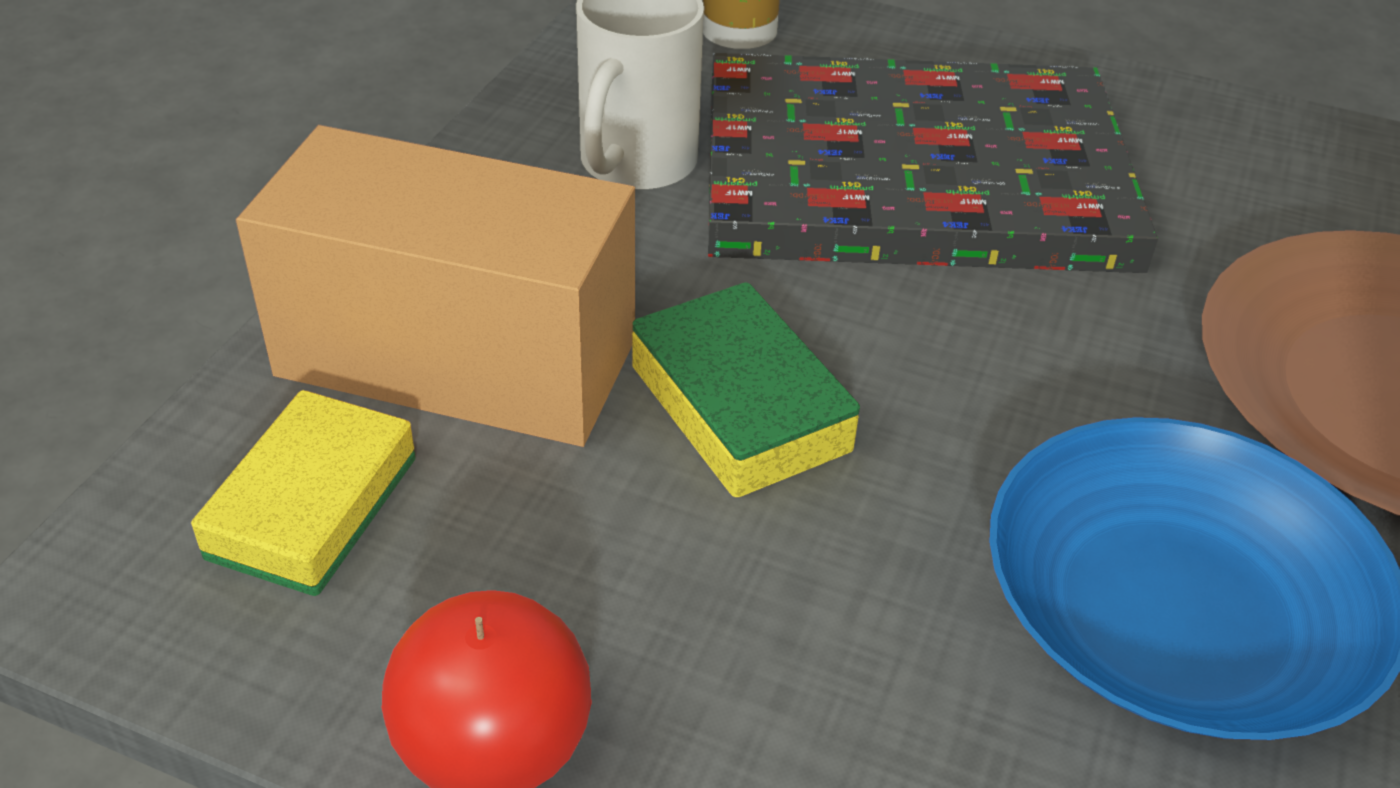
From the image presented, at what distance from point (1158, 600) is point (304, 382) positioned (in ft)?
1.384

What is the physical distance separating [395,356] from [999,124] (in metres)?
0.401

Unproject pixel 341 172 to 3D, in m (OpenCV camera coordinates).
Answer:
(-0.171, -0.106, 0.677)

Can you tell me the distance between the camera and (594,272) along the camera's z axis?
64.0 cm

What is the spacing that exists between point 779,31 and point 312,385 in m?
0.443

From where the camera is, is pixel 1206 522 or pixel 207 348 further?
pixel 207 348

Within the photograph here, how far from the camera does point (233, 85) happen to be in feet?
7.105

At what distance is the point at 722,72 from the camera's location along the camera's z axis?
89.4 cm

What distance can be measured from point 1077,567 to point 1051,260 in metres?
0.221

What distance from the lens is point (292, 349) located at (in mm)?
699

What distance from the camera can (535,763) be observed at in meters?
0.515

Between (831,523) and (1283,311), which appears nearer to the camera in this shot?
(831,523)

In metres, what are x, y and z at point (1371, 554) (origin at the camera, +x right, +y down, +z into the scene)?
(0.291, 0.070, 0.616)

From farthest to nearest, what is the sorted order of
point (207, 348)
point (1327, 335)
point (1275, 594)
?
point (207, 348), point (1327, 335), point (1275, 594)

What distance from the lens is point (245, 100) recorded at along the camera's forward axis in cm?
213.7

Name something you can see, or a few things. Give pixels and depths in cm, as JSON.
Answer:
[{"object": "bowl", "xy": [1198, 578], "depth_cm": 63.7}, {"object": "mug", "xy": [639, 89], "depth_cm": 79.8}]

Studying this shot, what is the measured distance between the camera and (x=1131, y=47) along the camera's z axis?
234.0 centimetres

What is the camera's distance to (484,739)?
19.85 inches
